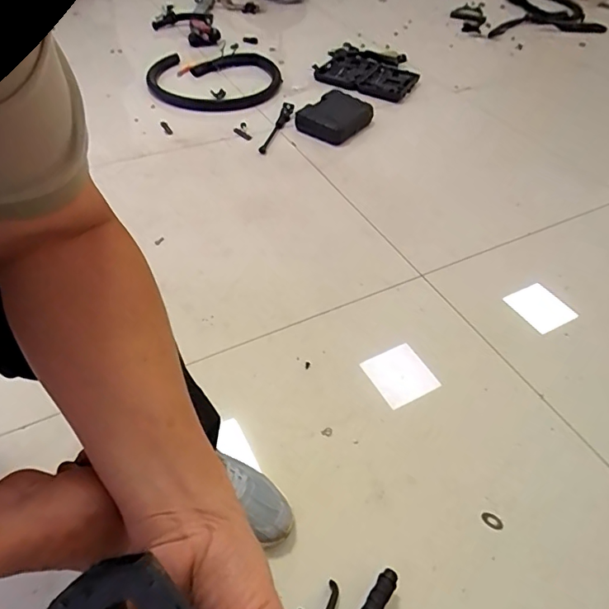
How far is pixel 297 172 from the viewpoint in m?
1.403

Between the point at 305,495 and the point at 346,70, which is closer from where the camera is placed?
the point at 305,495

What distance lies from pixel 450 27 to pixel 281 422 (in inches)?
75.19

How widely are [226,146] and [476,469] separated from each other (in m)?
1.131

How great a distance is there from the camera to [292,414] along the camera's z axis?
2.887 ft

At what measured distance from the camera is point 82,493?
292 mm

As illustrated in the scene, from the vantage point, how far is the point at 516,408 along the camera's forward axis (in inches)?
36.36

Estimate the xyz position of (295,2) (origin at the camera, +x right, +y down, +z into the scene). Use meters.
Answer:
(-0.039, -1.351, 2.096)

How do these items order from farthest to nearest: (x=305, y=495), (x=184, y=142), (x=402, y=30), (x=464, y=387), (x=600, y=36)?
1. (x=600, y=36)
2. (x=402, y=30)
3. (x=184, y=142)
4. (x=464, y=387)
5. (x=305, y=495)

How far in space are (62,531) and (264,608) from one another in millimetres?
128

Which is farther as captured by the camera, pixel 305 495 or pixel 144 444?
pixel 305 495

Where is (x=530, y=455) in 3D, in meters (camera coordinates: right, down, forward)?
(0.413, 0.276, 0.857)

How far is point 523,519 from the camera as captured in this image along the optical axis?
78.4 cm

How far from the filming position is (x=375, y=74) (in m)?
1.729

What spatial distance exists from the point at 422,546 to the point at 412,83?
150.2cm

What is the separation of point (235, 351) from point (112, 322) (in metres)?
0.662

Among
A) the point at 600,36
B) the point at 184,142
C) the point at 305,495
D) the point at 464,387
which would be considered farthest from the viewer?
the point at 600,36

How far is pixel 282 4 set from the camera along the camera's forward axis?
6.895 feet

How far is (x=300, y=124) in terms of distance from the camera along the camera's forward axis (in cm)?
151.2

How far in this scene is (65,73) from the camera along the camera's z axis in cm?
26.0

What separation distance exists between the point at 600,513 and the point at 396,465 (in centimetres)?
34.9

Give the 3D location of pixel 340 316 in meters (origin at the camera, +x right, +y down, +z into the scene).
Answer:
(0.080, 0.027, 1.037)

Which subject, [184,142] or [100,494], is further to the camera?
[184,142]
